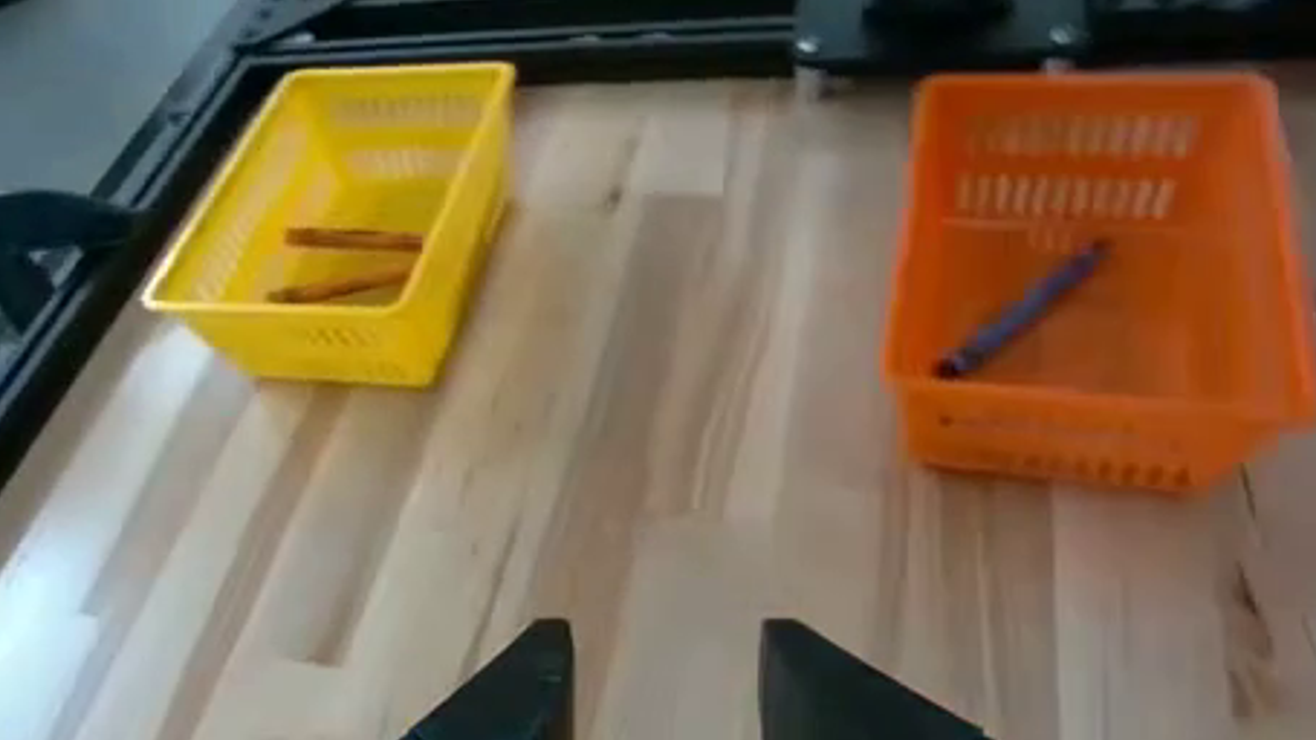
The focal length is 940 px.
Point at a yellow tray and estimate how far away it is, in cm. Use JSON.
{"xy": [368, 151], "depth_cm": 44.6}
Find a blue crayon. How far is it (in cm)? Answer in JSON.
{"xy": [1051, 290], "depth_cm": 34.0}
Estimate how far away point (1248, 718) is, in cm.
25.4
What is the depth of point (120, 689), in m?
0.327
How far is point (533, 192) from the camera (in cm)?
44.2
